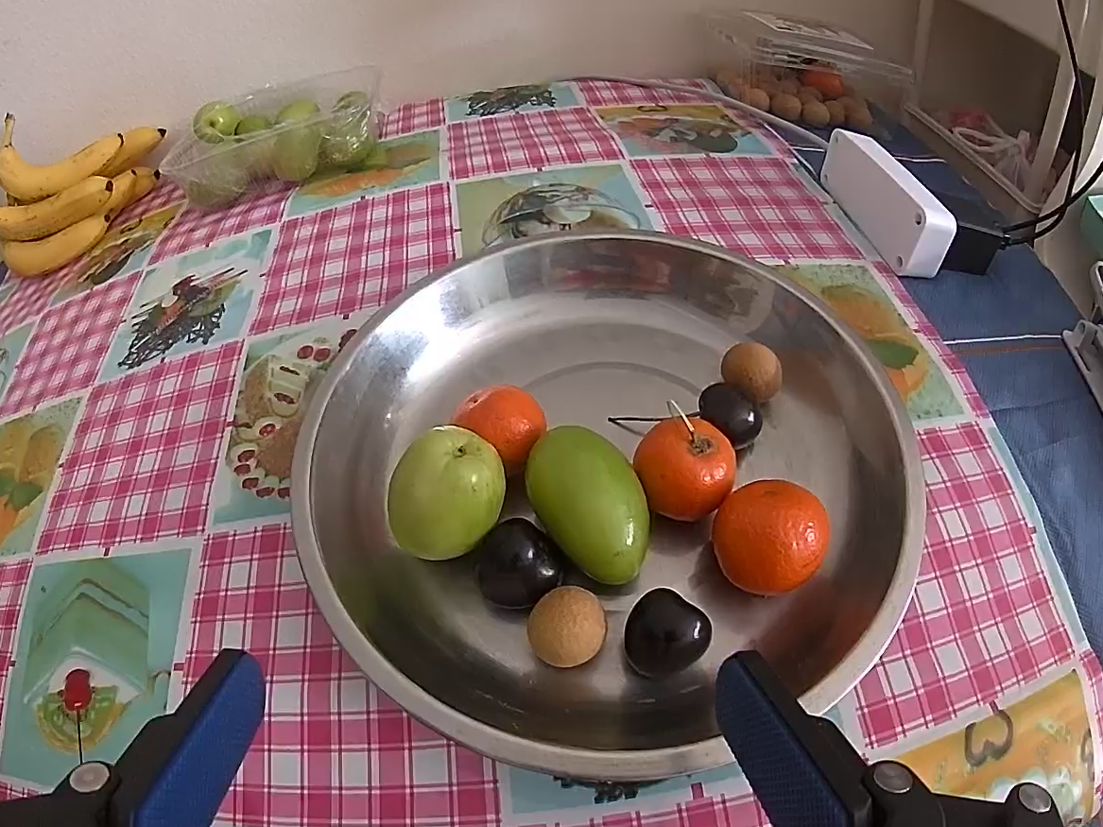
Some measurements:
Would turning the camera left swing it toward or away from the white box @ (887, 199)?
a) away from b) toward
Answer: a
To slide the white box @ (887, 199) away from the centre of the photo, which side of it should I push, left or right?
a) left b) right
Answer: a
